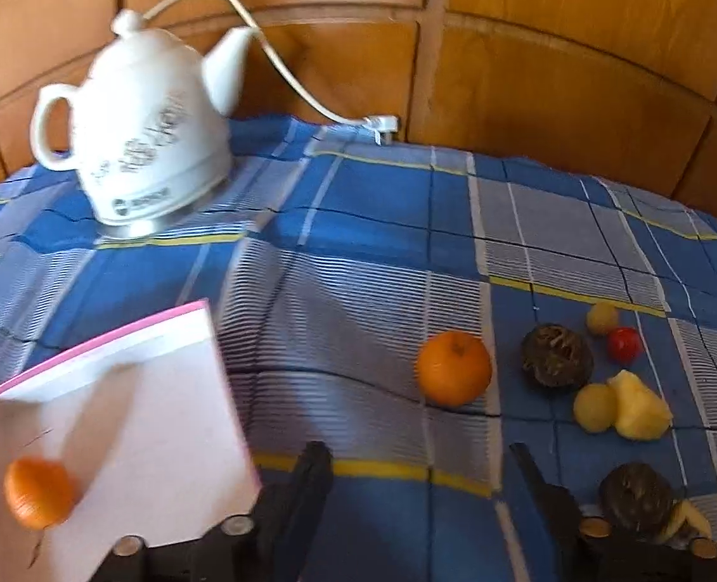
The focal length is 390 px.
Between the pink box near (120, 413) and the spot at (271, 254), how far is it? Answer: ~14.6 cm
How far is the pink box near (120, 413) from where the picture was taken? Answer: ~18.9 cm
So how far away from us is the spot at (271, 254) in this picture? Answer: ~27.0 cm
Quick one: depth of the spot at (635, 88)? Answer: ~33.7 cm
